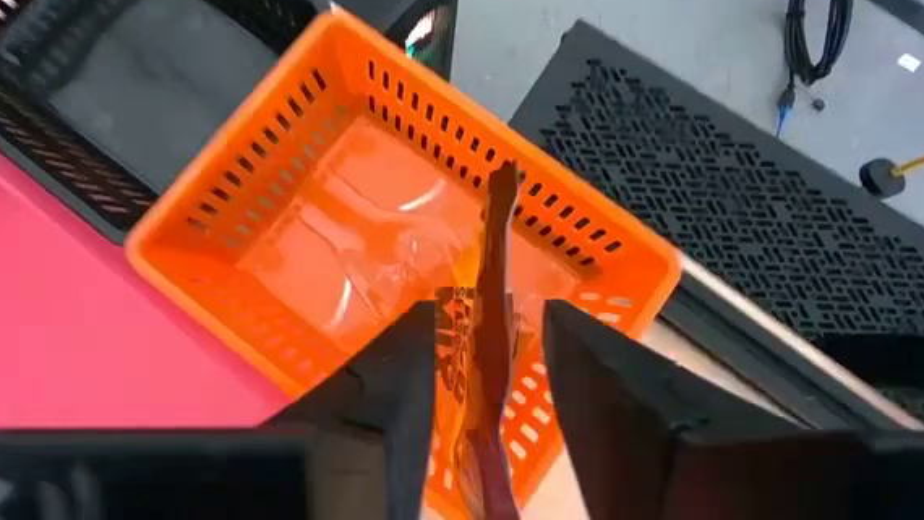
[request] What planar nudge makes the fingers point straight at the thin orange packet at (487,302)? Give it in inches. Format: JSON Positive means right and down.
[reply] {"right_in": 0.0, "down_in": -0.2}
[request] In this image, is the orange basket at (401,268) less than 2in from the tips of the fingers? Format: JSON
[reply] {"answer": false}
